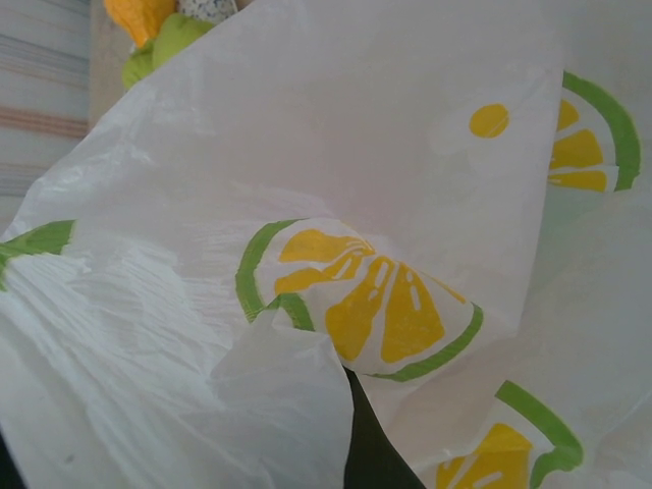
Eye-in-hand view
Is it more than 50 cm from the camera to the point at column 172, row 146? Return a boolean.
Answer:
False
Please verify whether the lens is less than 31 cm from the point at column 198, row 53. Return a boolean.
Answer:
True
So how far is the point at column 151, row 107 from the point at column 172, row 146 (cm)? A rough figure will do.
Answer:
2 cm
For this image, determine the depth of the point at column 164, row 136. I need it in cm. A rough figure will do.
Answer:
20 cm
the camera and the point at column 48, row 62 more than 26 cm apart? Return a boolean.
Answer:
True
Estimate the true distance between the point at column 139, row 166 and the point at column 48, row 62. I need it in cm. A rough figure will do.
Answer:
62 cm
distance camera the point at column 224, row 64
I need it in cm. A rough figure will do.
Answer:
21 cm
